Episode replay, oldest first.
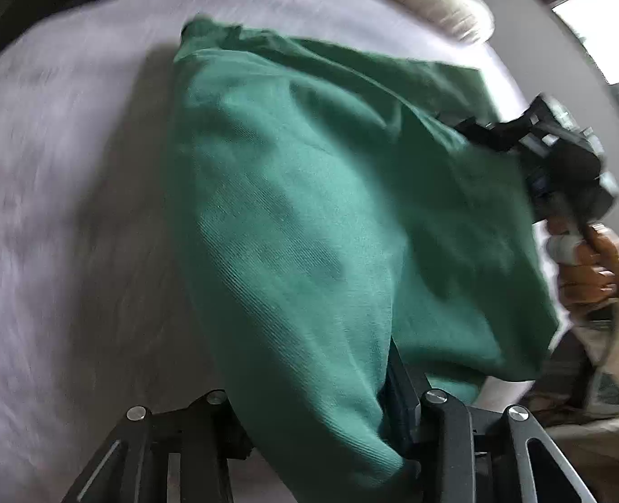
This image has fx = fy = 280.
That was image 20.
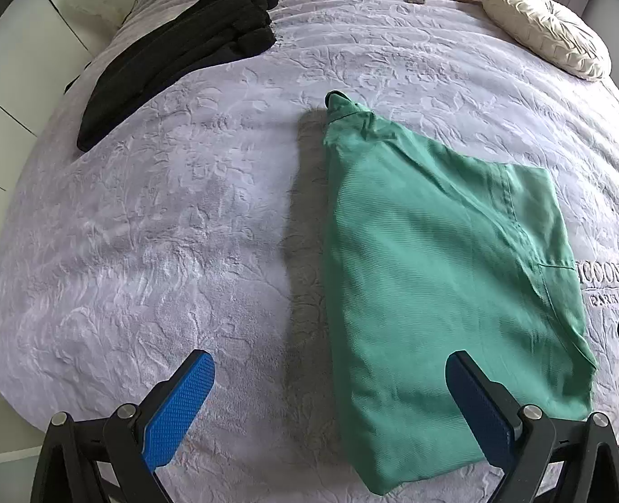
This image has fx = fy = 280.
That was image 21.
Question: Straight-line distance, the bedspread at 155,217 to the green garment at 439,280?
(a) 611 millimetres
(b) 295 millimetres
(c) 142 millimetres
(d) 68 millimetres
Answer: b

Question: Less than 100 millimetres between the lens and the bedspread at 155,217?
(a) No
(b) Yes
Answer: a

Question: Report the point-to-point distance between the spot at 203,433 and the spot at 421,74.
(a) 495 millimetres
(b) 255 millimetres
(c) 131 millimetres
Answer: a

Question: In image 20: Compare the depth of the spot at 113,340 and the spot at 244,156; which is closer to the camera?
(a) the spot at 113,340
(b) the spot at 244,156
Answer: b

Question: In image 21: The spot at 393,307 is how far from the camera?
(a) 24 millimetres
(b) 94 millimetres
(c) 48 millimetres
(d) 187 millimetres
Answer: d

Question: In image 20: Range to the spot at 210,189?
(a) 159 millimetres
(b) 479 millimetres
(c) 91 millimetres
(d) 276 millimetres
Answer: c

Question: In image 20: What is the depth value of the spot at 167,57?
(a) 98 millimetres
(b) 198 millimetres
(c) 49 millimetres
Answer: b

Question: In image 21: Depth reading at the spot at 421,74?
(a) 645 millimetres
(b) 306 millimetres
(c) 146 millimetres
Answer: b

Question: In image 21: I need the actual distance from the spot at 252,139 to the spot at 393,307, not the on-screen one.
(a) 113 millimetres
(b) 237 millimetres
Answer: b

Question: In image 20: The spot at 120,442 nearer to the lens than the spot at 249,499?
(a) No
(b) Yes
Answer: b

